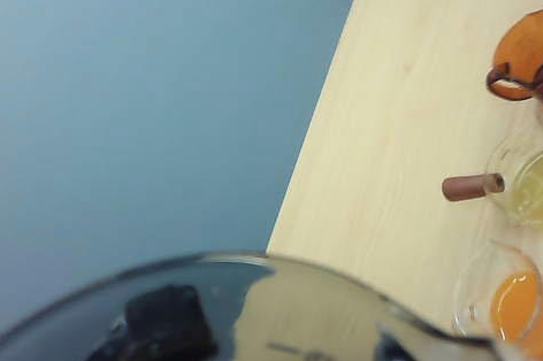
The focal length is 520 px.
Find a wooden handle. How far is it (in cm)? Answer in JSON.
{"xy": [466, 187], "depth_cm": 37.7}
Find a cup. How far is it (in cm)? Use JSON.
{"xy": [521, 56], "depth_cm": 39.6}
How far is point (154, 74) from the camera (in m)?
1.684
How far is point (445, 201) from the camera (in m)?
0.452
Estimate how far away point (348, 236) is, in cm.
54.6
